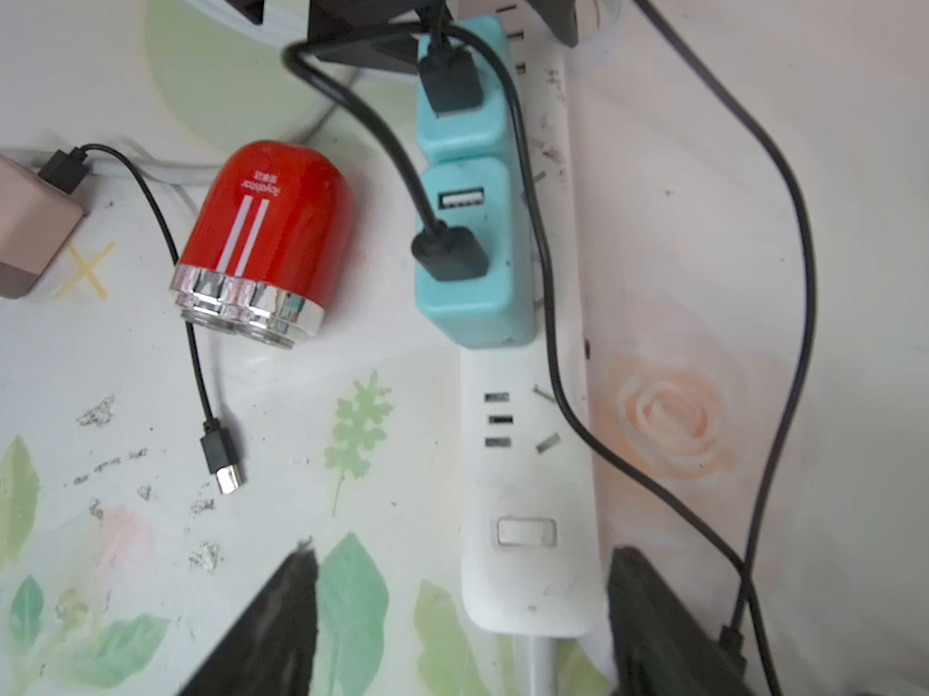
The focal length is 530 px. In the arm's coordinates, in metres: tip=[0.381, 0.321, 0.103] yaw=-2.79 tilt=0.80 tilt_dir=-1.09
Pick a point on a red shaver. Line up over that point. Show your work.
Red shaver: pixel (262, 236)
Where the gripper would land: (495, 529)
Error right in the picture: about -0.080 m
Error up in the picture: about 0.088 m
Picture right, in the arm's axes = (cos(yaw), sin(yaw)) = (cos(-2.79), sin(-2.79)) = (-0.939, -0.344)
Picture up, in the arm's axes = (-sin(yaw), cos(yaw)) = (0.344, -0.939)
Move = error right * picture right + error up * picture up = -0.080 * (-0.939, -0.344) + 0.088 * (0.344, -0.939) = (0.105, -0.055) m
Goal = tip + move = (0.381, 0.321) + (0.105, -0.055) = (0.486, 0.266) m
Distance to move = sqrt(0.105^2 + (-0.055)^2) = 0.119 m
Lined up to begin with (within 0.02 m)? 0.119 >= 0.02, so no
